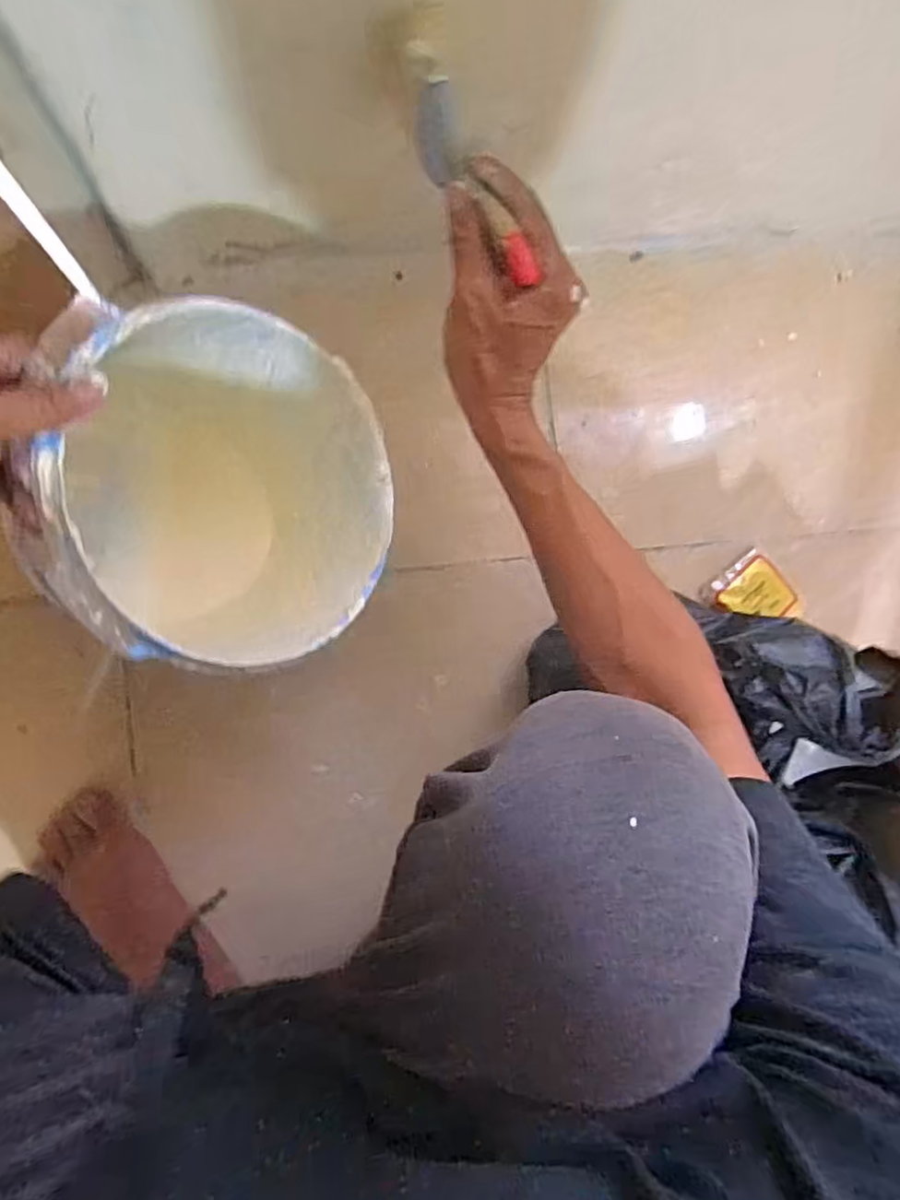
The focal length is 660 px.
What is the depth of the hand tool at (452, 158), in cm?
37.5
